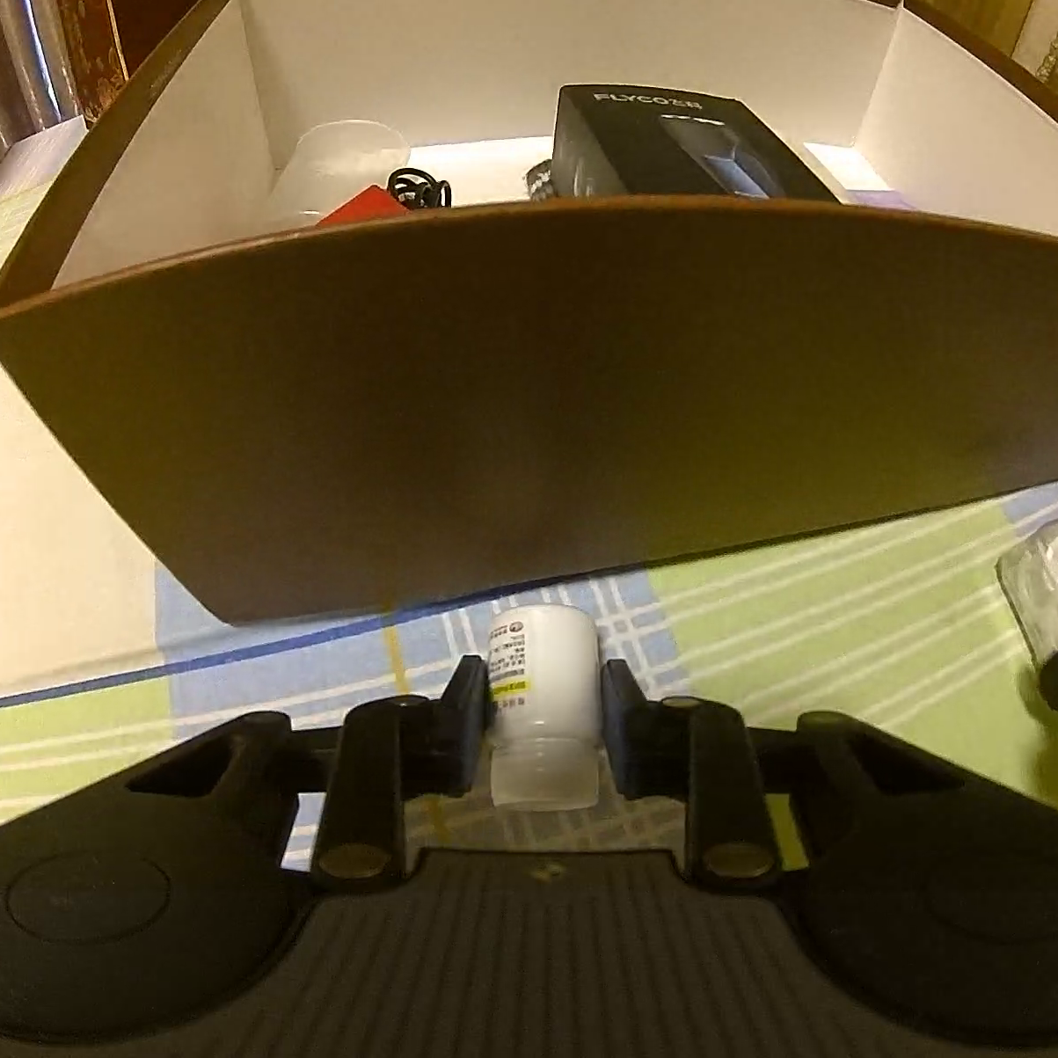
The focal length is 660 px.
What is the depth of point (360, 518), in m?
0.132
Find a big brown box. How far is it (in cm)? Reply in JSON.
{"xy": [565, 396], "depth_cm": 11.2}
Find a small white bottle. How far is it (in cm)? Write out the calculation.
Position in the image: (543, 668)
Edges: (544, 604), (544, 811)
Size in the image = 811 - 604 = 207 px
Actual size ~ 4.8 cm
Distance from the camera = focal length * actual size / size in the image = 660 * 4.8 / 207 = 15.3 cm
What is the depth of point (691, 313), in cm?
9.9
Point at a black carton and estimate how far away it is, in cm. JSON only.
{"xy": [680, 145], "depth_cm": 19.0}
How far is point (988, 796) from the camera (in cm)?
6.2
